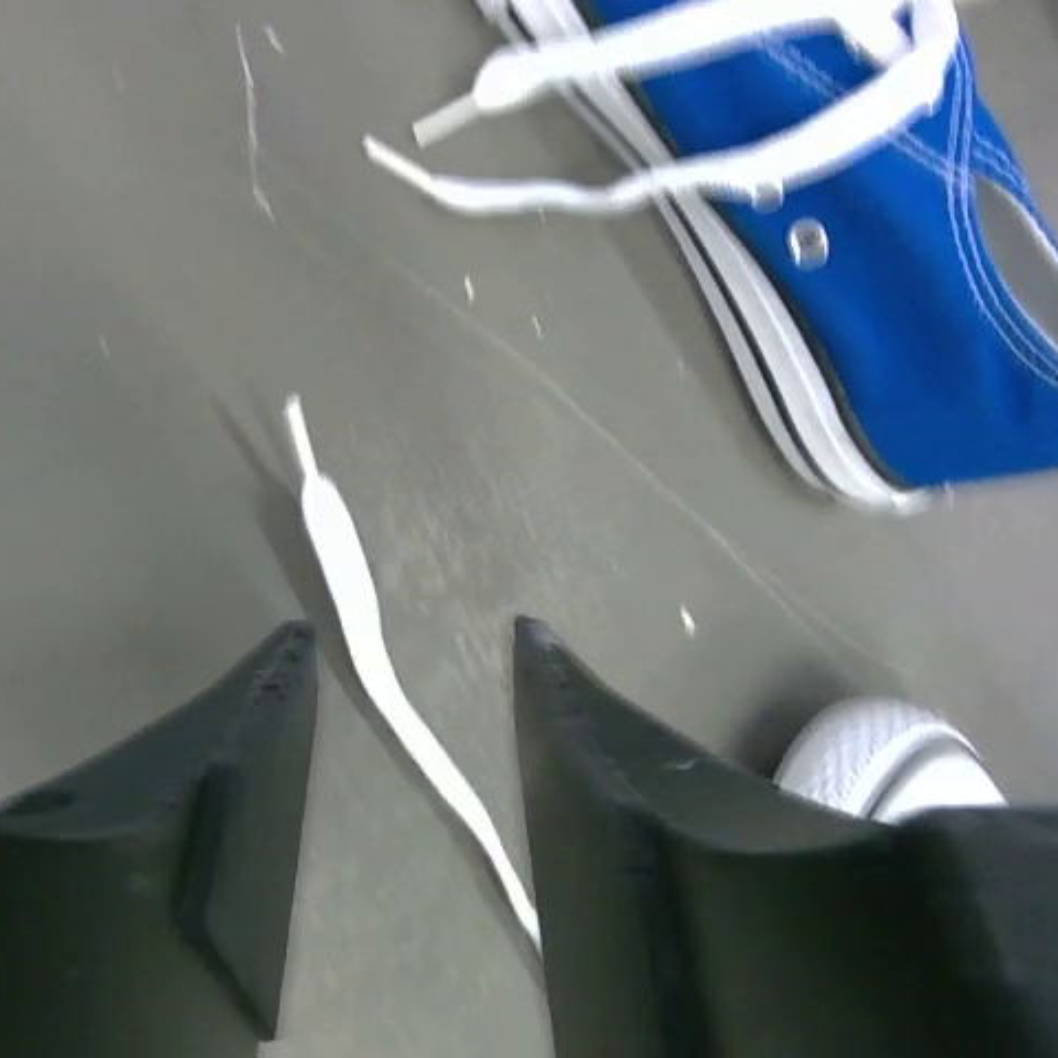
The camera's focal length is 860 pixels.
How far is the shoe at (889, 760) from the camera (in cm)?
21.5
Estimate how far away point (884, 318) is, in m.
0.201
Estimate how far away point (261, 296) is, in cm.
19.3
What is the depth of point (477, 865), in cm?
20.8
